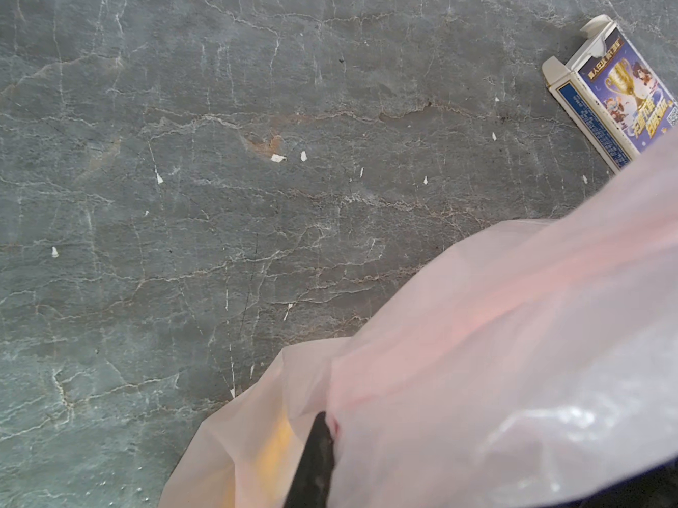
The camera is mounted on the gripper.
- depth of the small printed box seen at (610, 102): 0.218 metres
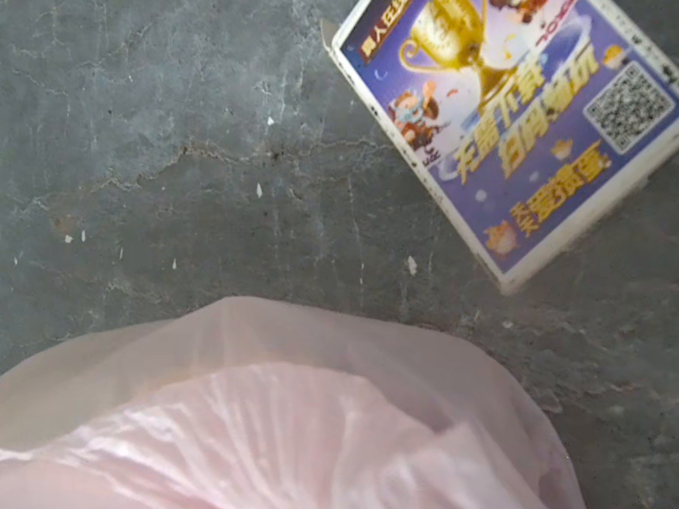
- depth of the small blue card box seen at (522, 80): 0.130 metres
